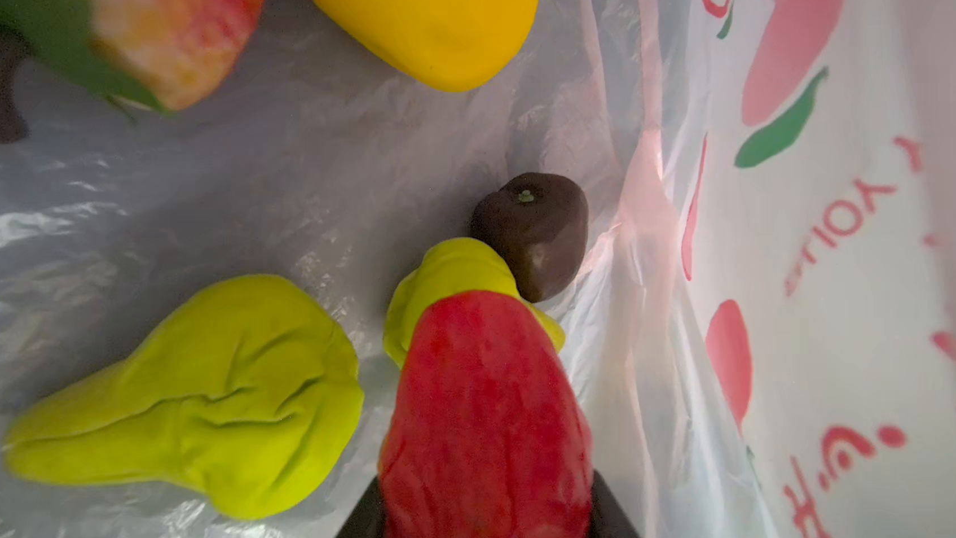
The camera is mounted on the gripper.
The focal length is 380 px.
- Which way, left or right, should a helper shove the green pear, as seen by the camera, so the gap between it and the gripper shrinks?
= right
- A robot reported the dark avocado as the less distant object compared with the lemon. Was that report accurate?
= no
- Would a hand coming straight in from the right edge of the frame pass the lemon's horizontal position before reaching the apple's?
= yes
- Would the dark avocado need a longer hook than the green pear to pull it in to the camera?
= yes
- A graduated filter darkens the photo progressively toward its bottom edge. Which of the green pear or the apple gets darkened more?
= the green pear
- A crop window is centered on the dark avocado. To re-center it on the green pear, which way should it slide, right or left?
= left
